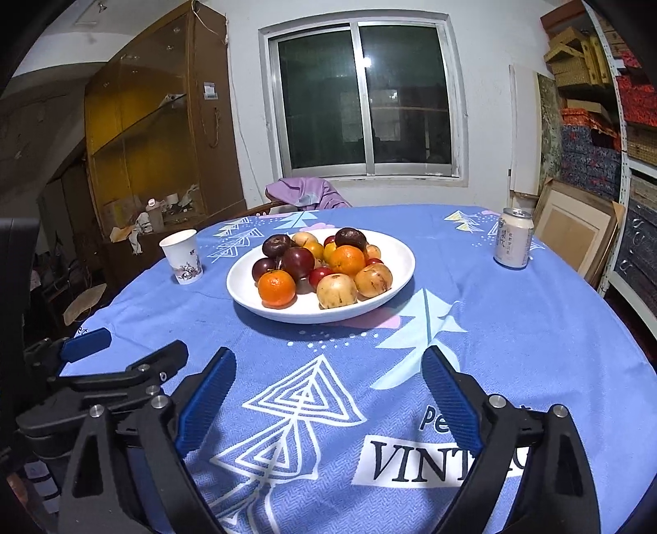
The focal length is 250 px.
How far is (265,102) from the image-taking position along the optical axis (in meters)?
1.208

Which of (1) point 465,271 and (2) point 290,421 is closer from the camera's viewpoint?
(2) point 290,421

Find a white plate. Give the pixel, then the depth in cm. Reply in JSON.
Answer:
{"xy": [394, 255], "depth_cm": 36.1}

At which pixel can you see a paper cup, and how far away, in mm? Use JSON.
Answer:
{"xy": [182, 256], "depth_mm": 376}

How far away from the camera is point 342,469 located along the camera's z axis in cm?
12.2

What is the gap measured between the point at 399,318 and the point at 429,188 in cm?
128.1

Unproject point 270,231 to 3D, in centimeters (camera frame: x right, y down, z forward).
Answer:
(-14.6, -12.1, 60.1)

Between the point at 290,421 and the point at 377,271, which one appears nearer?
the point at 290,421

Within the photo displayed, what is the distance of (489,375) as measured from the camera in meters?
0.183

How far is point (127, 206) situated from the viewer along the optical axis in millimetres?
1410

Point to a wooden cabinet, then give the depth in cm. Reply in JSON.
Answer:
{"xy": [156, 136], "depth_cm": 125.1}

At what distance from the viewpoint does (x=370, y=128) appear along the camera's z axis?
4.244 ft

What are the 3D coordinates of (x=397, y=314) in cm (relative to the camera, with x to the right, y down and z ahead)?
(7.6, 3.9, 27.9)

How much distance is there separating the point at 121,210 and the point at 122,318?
5.681 ft

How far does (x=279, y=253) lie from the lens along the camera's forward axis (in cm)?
33.8

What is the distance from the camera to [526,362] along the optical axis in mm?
183

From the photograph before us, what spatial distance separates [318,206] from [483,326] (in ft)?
3.348

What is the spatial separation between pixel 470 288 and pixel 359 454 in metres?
0.265

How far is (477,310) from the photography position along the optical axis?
0.866 feet

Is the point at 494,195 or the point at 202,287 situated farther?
the point at 494,195

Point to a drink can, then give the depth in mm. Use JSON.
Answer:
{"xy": [513, 238], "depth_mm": 313}
